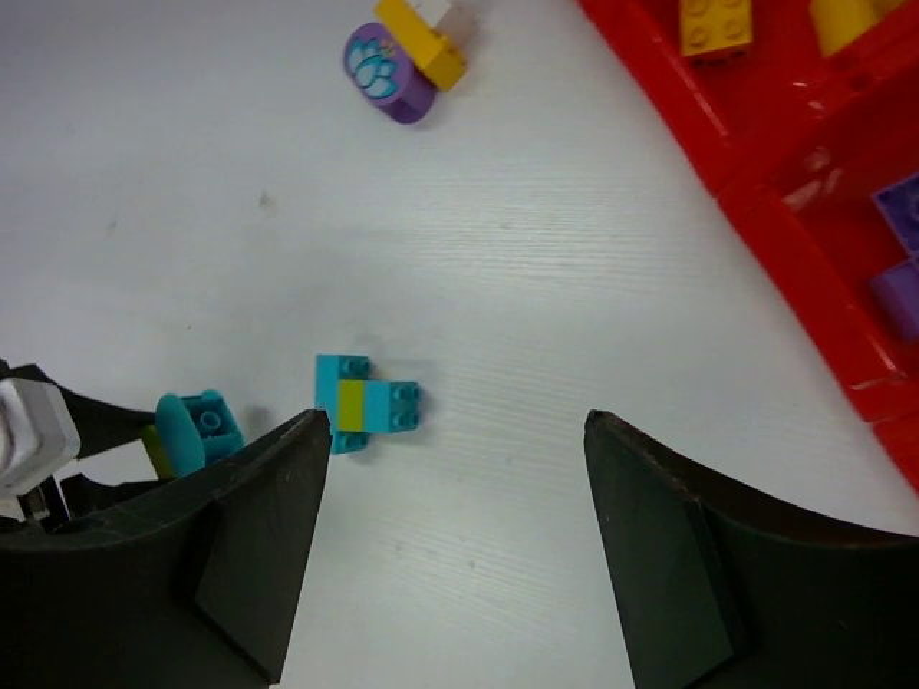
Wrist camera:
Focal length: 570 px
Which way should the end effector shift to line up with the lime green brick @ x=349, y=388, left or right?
left
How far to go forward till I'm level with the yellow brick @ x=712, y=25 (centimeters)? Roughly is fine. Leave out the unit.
22
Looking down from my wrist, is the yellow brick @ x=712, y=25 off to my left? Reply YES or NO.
NO
